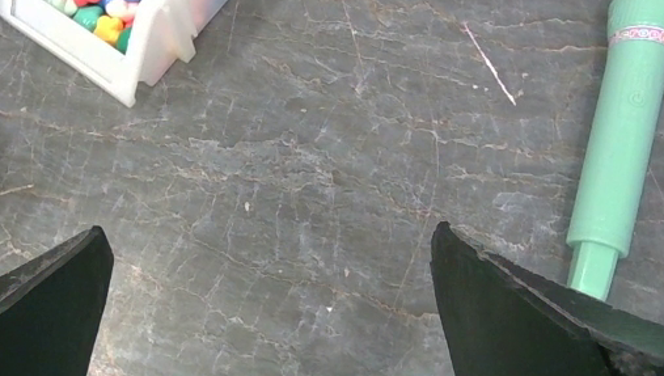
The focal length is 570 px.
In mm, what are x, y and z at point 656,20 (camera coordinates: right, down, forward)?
(196, -102, 361)

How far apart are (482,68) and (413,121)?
0.203 ft

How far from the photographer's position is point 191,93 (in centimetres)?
37.3

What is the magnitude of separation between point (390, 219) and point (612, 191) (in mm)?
124

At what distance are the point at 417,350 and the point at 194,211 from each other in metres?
0.156

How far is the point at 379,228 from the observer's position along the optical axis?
351mm

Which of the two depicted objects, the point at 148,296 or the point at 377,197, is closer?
the point at 148,296

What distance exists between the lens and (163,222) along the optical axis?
0.345 metres

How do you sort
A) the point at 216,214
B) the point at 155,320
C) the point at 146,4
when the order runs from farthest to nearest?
the point at 216,214, the point at 155,320, the point at 146,4

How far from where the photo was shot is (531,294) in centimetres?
10.0

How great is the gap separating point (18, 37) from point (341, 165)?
0.810 ft

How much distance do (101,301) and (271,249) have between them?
0.675 ft

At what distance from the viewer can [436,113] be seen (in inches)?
14.86

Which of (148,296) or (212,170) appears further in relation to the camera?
(212,170)

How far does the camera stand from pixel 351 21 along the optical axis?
1.298ft

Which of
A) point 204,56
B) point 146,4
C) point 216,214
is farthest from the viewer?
point 204,56

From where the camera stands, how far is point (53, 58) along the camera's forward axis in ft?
1.232

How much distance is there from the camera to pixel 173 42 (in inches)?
13.81

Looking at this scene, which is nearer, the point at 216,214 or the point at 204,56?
the point at 216,214

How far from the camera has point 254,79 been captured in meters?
0.378

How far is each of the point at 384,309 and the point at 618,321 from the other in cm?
25.2

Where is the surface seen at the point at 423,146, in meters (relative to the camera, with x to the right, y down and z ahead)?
(0.058, -0.027, 0.369)

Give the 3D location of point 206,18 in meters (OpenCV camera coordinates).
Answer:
(-0.087, -0.116, 0.380)
